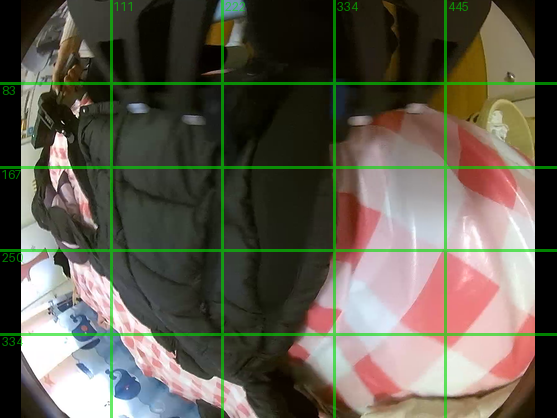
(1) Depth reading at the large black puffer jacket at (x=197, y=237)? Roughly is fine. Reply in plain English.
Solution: Its depth is about 176mm.
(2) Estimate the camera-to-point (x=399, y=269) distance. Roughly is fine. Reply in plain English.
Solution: Estimated at 119mm.
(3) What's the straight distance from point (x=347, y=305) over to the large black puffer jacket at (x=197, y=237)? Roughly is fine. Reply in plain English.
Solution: They're about 154mm apart.
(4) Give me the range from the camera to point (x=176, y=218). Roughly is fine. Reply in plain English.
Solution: 179mm, roughly.
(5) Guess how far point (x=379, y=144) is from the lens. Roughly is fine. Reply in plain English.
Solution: Looks like 128mm.
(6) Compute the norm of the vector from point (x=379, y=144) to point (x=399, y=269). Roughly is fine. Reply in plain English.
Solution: Looks like 91mm.
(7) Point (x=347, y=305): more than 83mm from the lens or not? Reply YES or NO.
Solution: YES
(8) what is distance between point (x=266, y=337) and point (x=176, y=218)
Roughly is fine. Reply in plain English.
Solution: Roughly 176mm.
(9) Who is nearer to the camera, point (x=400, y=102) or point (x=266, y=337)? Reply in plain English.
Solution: Pretty sure it's point (x=400, y=102).
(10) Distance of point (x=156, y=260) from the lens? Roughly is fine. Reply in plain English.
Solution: Point (x=156, y=260) sits about 196mm away.
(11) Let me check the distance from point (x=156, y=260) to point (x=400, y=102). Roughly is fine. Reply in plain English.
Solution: Somewhere around 263mm.
